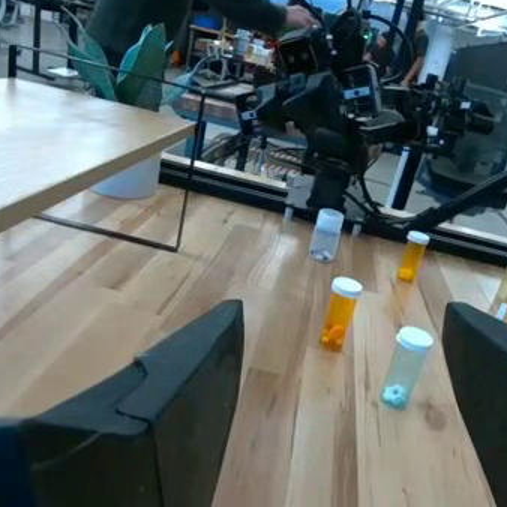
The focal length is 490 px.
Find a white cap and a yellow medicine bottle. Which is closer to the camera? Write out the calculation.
White cap: at (414, 339), depth ≈ 36.8 cm
Yellow medicine bottle: at (347, 288), depth ≈ 43.0 cm
Comparison: 36.8 < 43.0
Answer: white cap
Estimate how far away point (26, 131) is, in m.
0.332
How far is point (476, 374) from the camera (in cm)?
8.9
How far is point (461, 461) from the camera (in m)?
0.349
